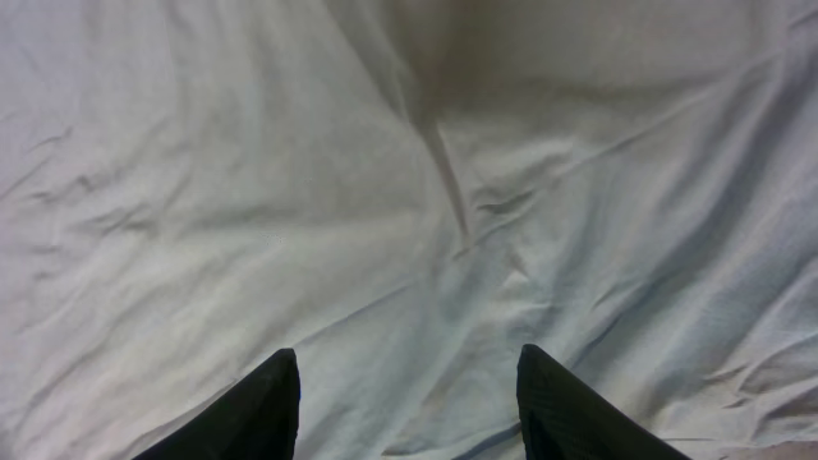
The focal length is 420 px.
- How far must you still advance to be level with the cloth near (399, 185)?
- 119 millimetres
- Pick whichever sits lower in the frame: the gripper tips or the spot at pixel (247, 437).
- the spot at pixel (247, 437)
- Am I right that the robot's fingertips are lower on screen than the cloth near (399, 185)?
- yes
